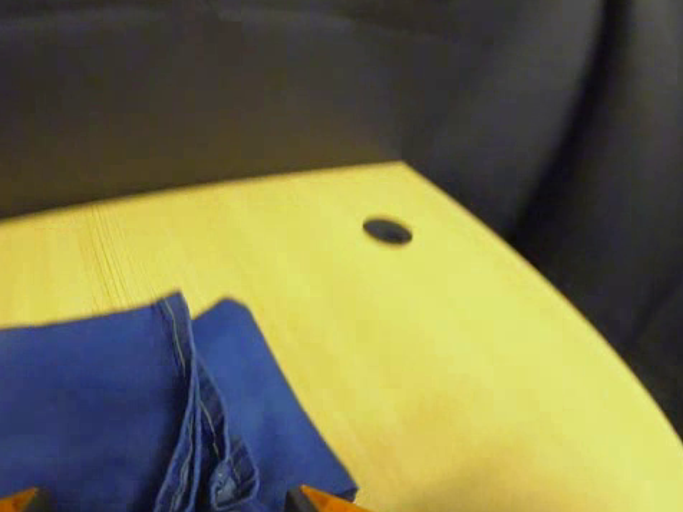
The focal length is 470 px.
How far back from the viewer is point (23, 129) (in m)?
0.297

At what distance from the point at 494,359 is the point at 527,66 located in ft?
1.492

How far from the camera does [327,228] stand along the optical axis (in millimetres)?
473

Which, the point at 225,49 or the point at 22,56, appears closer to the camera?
the point at 22,56

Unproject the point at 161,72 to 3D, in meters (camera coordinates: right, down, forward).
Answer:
(-0.133, -0.174, 0.332)

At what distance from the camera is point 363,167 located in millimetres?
585

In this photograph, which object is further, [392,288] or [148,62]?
[392,288]

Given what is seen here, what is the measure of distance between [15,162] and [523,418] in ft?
1.617

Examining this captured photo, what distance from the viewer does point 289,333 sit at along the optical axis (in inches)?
13.82

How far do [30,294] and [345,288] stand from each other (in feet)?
0.878

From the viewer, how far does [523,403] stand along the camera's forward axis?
14.09 inches

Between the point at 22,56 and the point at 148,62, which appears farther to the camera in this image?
the point at 148,62

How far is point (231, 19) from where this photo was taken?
32.6cm

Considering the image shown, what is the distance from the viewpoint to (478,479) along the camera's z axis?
28.6 centimetres

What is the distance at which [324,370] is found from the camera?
331mm

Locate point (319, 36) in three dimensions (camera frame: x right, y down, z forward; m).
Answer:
(-0.003, -0.227, 0.385)

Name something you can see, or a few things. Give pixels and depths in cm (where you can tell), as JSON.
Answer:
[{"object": "jeans", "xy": [2, 443]}, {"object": "wooden counter", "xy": [474, 399], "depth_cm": 34.7}]

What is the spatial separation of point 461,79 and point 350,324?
1.229 ft
